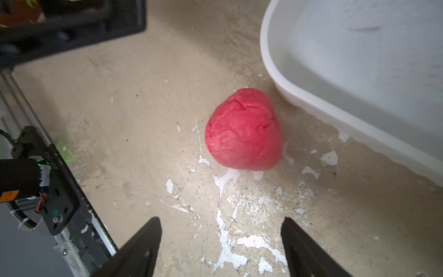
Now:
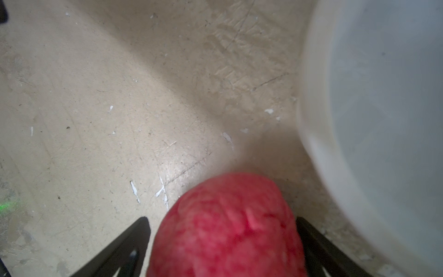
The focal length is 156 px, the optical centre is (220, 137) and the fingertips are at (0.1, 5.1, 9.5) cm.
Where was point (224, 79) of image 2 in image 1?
[234, 60]
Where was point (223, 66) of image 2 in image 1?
[234, 52]
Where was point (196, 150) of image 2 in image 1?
[217, 101]
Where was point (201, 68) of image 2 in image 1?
[221, 54]
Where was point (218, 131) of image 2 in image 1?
[231, 89]
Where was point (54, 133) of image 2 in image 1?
[127, 100]
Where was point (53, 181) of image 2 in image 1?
[124, 130]
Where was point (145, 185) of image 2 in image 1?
[185, 125]
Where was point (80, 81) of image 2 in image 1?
[147, 67]
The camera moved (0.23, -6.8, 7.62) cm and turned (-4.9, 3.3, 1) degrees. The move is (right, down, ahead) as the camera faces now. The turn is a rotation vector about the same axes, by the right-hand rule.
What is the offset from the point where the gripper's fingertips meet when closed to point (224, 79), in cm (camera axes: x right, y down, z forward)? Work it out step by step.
Match in image 1: (234, 60)
Lens distortion: small, but non-square pixels can throw off triangulation
Depth: about 10.9 cm
Right of the camera: about 0.3 cm
Down from the camera: about -3.8 cm
Offset = (right, down, depth) - fingertips = (0.3, -3.8, 10.9) - (0.1, 5.1, 9.5) = (0.2, -8.9, 1.4) cm
Between the fingers? no
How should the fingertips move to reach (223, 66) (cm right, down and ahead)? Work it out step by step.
Match in image 1: (234, 52)
Lens distortion: small, but non-square pixels can throw off triangulation
Depth: about 10.9 cm
Right of the camera: about 0.2 cm
Down from the camera: about -4.7 cm
Offset = (right, down, depth) - fingertips = (0.2, -4.7, 10.9) - (0.1, 5.1, 9.5) = (0.1, -9.8, 1.4) cm
Between the fingers? no
